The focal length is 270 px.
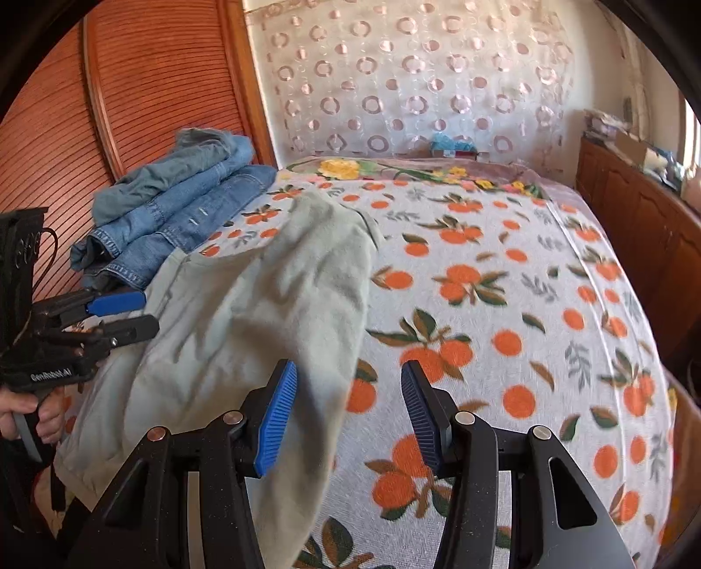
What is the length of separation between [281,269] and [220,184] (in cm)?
23.8

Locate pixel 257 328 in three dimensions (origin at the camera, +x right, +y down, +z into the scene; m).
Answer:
(-0.055, 0.018, 0.158)

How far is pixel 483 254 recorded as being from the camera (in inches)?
8.42

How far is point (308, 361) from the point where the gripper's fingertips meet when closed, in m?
0.02

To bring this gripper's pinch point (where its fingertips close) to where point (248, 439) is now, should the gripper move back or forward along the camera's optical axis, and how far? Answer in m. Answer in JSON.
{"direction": "back", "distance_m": 0.060}

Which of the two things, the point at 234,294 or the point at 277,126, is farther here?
the point at 277,126

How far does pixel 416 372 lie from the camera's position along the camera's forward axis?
10.8 centimetres

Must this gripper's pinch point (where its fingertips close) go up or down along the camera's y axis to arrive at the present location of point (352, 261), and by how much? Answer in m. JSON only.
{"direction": "up", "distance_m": 0.062}

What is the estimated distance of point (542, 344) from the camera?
0.468ft

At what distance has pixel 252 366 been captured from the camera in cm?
14.2

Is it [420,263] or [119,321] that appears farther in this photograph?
[420,263]

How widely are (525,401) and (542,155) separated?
2094 millimetres

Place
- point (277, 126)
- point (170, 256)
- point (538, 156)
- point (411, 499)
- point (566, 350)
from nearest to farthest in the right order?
point (411, 499)
point (566, 350)
point (170, 256)
point (538, 156)
point (277, 126)

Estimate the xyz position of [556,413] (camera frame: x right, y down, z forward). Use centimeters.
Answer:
(11.7, 6.5, 10.9)

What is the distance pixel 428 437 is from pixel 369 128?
2113 millimetres

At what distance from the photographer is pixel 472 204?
0.28 meters

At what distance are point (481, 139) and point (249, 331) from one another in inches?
80.12

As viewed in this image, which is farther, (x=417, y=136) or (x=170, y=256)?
(x=417, y=136)

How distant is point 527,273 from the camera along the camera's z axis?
0.621 ft

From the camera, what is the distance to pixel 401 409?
133 millimetres

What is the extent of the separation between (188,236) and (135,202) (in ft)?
0.28

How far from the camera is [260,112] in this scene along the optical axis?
1750 millimetres

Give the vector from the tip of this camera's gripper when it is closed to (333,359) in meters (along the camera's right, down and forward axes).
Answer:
(-0.009, -0.004, 0.010)

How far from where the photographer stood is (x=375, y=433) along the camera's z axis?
12.5 cm

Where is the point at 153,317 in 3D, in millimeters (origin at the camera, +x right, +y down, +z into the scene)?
(-143, 14, 160)

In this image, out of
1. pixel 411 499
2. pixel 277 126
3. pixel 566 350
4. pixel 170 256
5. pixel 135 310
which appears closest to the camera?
pixel 411 499

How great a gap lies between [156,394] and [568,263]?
0.34m
